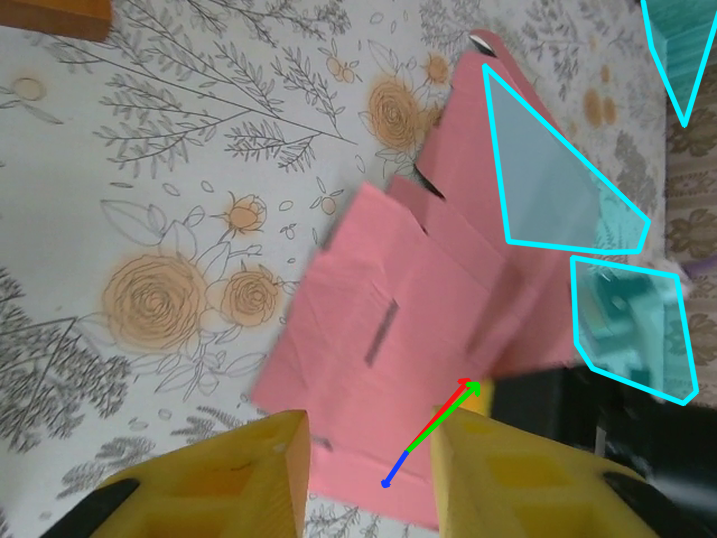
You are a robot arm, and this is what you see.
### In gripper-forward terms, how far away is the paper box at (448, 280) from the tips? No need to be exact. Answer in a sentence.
In the gripper's forward direction, the gap from the tips to the paper box at (448, 280) measures 18 cm.

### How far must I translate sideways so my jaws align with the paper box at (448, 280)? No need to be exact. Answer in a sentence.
Laterally, the paper box at (448, 280) lies away from the gripper tips by 5 cm to the right.

